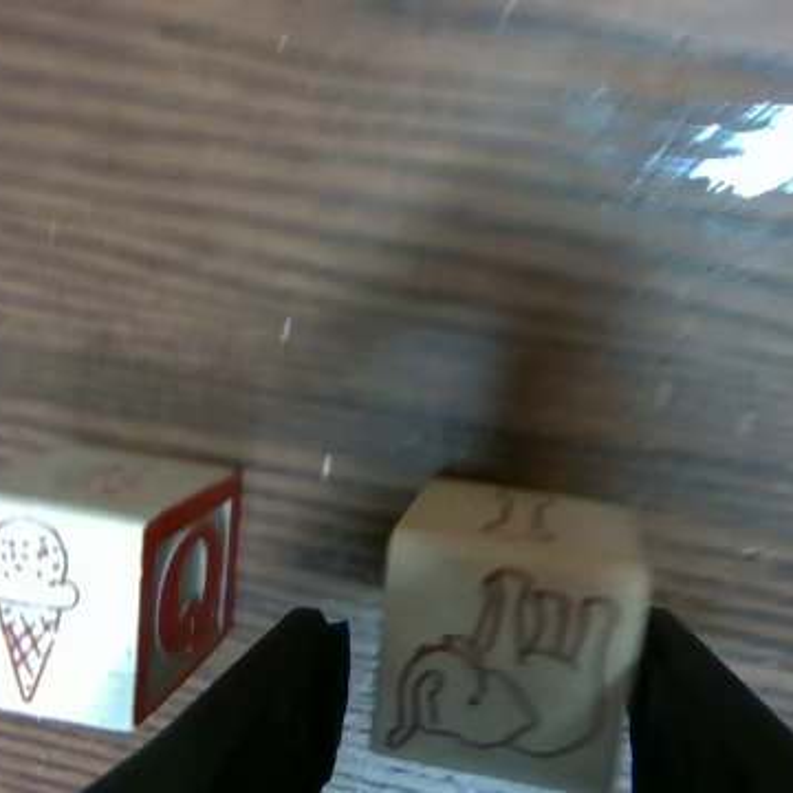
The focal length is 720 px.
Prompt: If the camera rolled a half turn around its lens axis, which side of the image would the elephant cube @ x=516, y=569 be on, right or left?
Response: left

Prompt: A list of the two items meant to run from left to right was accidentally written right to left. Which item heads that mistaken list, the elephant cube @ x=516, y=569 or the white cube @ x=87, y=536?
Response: the elephant cube

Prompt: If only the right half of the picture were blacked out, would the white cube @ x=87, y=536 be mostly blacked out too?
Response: no

